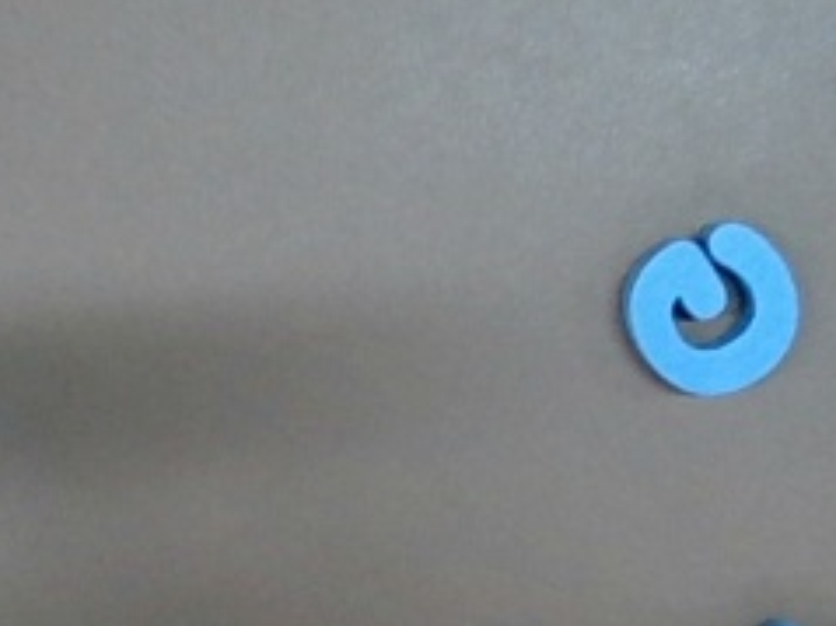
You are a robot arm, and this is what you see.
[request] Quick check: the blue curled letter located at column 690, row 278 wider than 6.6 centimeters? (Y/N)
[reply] N
